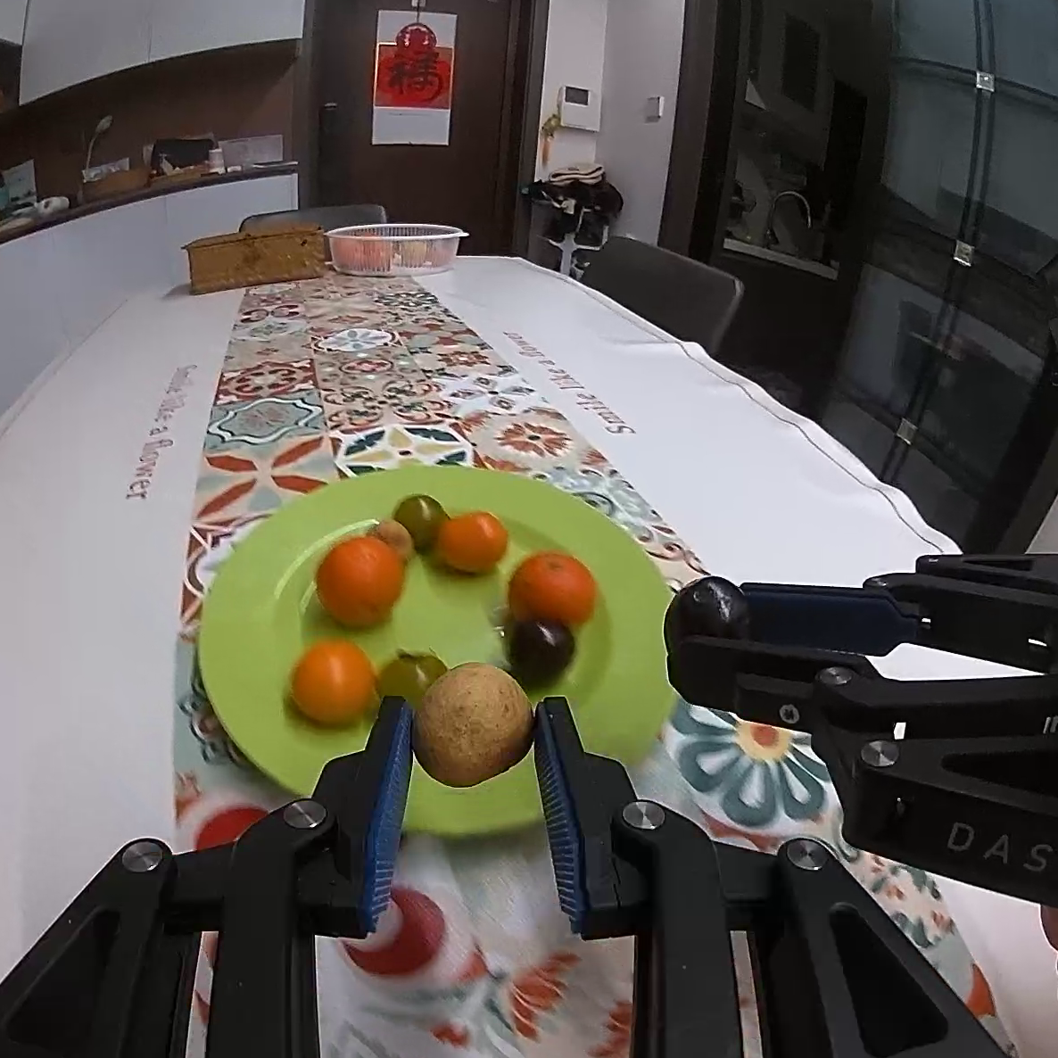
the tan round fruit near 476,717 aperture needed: 1.1 inches
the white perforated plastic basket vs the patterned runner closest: the patterned runner
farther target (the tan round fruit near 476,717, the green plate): the green plate
